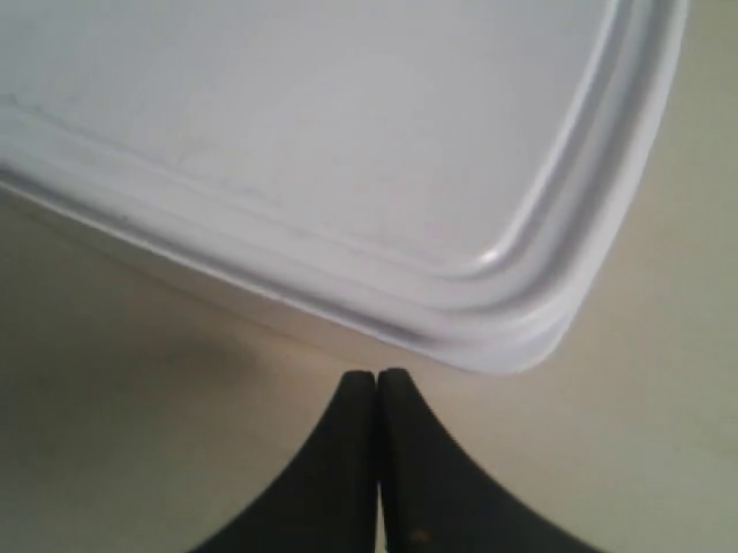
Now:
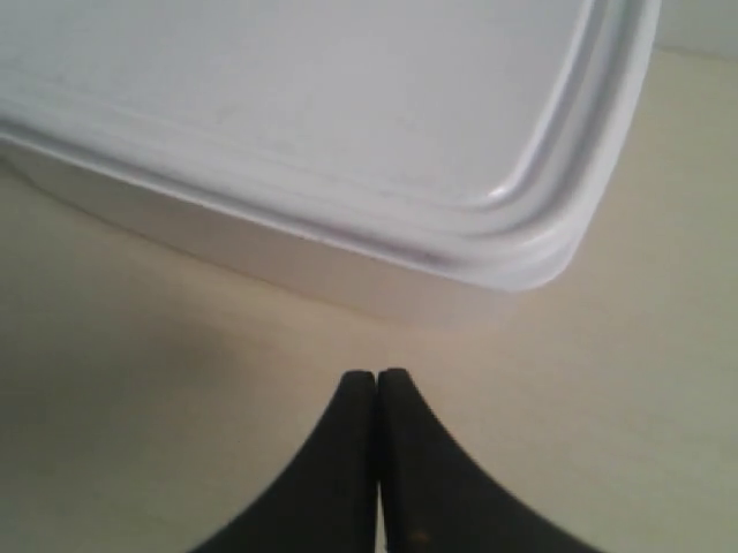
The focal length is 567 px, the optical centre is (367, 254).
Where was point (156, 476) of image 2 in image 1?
[239, 387]
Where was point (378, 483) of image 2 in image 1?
on the gripper
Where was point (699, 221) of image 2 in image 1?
out of view
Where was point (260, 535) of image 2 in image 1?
on the gripper
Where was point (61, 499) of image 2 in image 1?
[145, 408]
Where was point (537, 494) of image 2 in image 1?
[615, 410]
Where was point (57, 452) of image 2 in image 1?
[138, 364]
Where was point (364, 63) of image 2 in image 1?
out of view
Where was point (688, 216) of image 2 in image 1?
out of view
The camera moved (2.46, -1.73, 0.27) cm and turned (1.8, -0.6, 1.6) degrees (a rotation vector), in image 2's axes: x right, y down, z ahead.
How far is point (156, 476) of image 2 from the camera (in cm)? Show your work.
In image 1: (239, 387)
Lens distortion: small
Without the rotation = (239, 387) rotated by (-1.8, 0.6, -1.6) degrees = (248, 409)
Parallax in x = 248 - 156 = 92 px
Pixels from centre = 248 - 367 = -119 px
Depth = (focal length * move right - pixels from centre * move ahead) / parallax = (567 * 2.46 - (-119) * 0.27) / 92 = (1394.82 - (-32.13)) / 92 = 1426.95 / 92 = 15.5 cm
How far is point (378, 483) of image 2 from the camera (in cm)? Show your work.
In image 1: it moves with the camera, so can't triangulate
Estimated depth: about 10.5 cm
